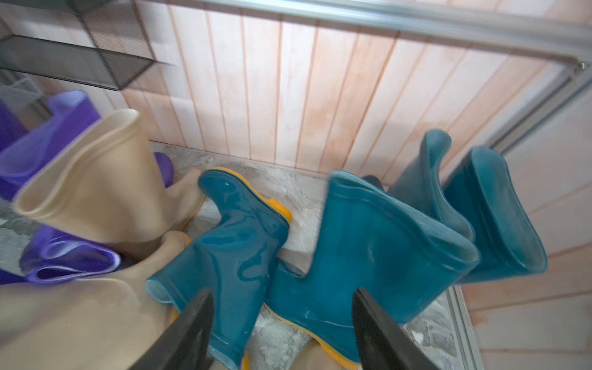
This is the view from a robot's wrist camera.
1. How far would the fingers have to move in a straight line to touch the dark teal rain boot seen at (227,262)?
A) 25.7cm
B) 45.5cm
A
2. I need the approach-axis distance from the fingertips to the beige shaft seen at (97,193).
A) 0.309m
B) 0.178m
B
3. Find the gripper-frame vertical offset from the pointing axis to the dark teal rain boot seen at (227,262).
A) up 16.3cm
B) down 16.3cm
B
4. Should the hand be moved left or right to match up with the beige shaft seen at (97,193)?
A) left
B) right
A
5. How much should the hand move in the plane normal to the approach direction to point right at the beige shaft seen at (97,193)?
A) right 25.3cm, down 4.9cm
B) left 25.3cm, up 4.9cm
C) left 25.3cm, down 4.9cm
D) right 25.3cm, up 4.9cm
C
